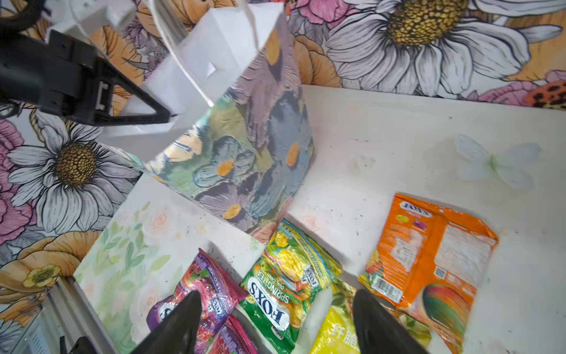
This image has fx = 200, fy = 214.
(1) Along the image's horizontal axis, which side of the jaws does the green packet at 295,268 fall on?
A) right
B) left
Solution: A
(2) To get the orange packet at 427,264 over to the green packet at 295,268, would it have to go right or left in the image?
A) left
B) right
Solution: A
